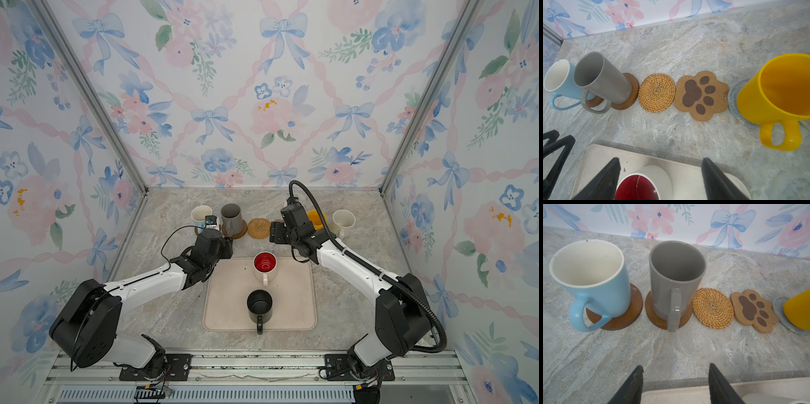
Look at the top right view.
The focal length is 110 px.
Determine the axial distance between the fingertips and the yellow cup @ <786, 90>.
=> Roughly 11.9cm ahead of the tips.
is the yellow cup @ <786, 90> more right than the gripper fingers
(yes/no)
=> Yes
